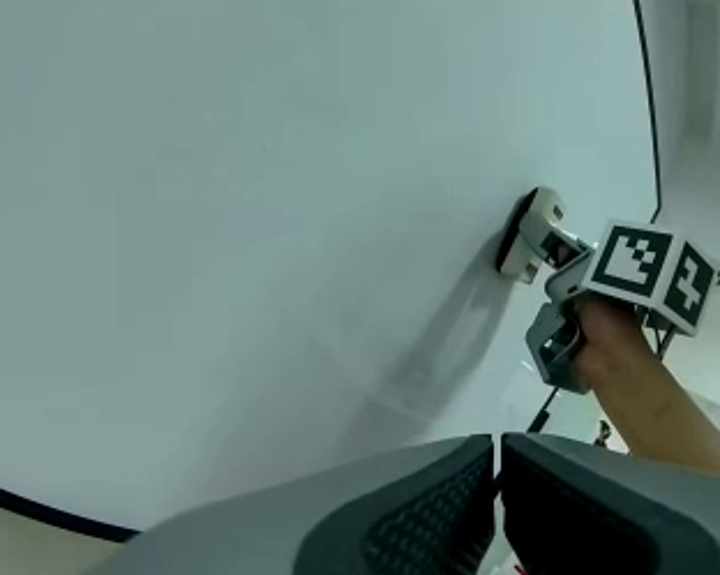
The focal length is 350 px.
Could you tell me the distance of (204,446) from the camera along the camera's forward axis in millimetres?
279

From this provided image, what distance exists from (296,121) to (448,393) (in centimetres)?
34.2

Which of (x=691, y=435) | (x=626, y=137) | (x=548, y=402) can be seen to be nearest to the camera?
(x=691, y=435)

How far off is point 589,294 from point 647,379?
0.284 feet

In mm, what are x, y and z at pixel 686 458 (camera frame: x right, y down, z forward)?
(239, 144, 176)

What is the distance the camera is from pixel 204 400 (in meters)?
0.267

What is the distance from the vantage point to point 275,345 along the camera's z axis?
0.920 ft

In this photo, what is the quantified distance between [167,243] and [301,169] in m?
0.097

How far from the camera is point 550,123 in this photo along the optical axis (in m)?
0.340

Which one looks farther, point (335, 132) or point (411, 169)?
point (411, 169)

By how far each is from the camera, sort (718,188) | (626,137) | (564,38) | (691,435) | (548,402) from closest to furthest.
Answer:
(691,435), (564,38), (626,137), (548,402), (718,188)

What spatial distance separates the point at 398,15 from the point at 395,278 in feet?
0.706

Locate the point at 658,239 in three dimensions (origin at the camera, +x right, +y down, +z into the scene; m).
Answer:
(0.205, -0.034, 0.181)

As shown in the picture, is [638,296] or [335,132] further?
[335,132]

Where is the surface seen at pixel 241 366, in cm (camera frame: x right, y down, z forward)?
(-9.1, 5.8, 27.3)

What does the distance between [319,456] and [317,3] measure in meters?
0.376

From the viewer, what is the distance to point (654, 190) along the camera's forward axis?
561mm

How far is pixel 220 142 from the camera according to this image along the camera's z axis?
0.212 m

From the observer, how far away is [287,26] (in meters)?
0.199

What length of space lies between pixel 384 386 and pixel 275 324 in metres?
0.138

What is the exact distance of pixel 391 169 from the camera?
0.272 metres

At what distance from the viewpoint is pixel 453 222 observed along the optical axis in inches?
12.74
